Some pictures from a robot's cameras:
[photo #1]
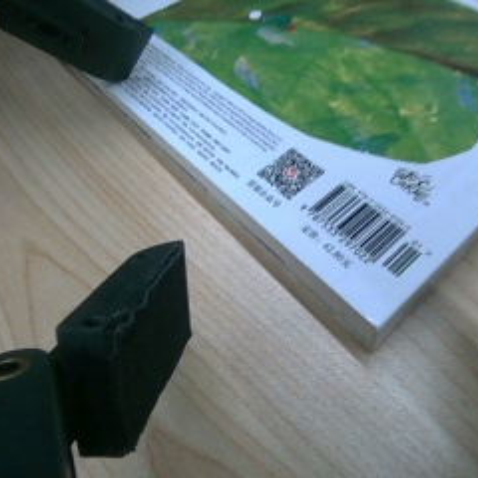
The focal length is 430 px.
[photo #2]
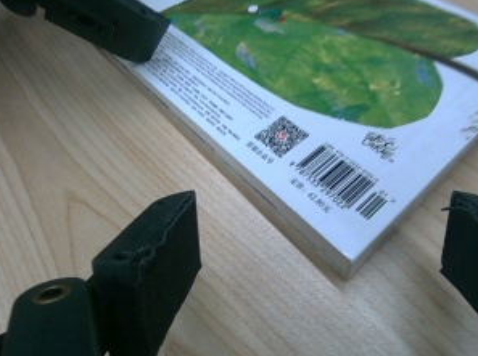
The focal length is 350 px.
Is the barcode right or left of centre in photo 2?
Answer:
right
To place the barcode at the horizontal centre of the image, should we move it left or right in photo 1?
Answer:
left
